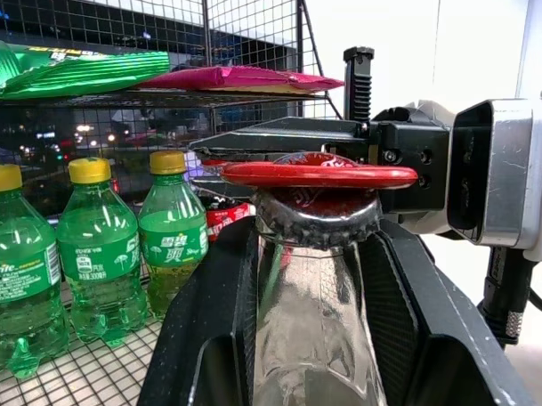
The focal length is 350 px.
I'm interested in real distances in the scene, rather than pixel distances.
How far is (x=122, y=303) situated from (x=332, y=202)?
28.0cm

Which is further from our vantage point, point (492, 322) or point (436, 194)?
point (492, 322)

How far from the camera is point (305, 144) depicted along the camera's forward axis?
11.7 centimetres

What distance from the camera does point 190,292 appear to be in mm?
66

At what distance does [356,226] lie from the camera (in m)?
0.071

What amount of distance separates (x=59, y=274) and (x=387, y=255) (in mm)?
289

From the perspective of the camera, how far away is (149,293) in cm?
33.5

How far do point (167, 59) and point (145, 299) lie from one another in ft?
0.746

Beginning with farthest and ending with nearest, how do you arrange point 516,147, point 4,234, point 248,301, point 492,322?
point 4,234 → point 492,322 → point 516,147 → point 248,301

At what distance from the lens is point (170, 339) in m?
0.060

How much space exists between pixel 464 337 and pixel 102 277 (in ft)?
0.925

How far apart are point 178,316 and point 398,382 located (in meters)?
0.043

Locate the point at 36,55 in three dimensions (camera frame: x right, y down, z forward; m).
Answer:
(-0.108, -0.068, 0.162)

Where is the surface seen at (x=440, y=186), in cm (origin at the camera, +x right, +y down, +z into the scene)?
(5.7, -0.6, 11.8)

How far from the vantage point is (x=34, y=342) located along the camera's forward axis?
0.266 metres

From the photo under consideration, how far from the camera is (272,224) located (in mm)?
74

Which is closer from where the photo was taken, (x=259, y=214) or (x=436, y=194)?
(x=259, y=214)

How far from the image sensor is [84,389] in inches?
10.09

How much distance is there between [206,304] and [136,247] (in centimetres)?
26.2

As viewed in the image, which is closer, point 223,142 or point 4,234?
point 223,142

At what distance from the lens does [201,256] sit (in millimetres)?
331

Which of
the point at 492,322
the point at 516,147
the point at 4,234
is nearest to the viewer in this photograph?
the point at 516,147

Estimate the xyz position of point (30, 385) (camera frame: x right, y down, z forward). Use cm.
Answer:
(-17.8, 13.6, 26.0)
